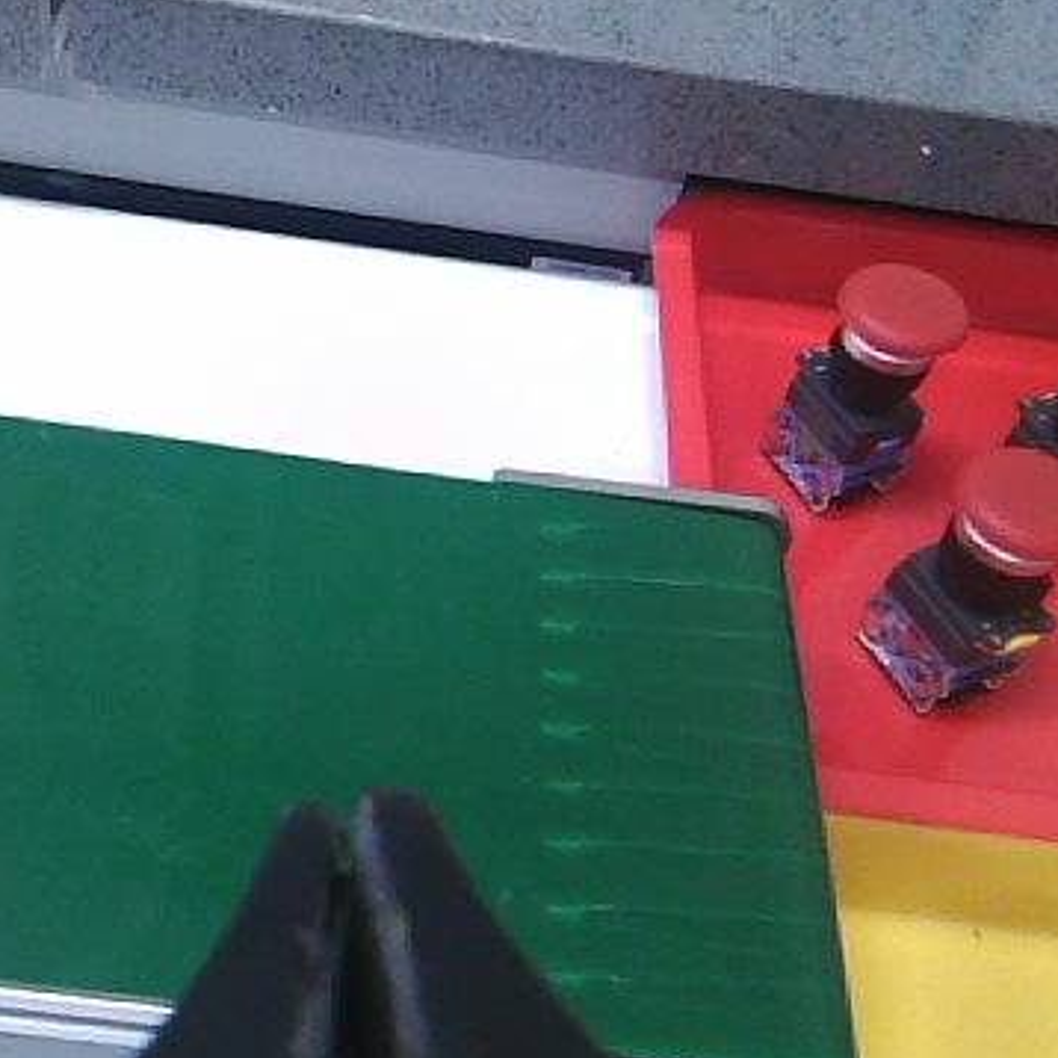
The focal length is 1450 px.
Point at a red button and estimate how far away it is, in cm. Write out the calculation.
Location: (1029, 512)
Endpoints: (1002, 451), (1054, 566)
Size in pixels = √((1054 - 1002)² + (566 - 451)²) = 126 px
Actual size ≈ 3.4 cm
Distance from the camera = focal length × actual size / size in pixels = 1450 × 3.4 / 126 = 39.1 cm
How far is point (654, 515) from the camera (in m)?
0.38
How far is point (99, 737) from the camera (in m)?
0.32
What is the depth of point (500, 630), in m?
0.35
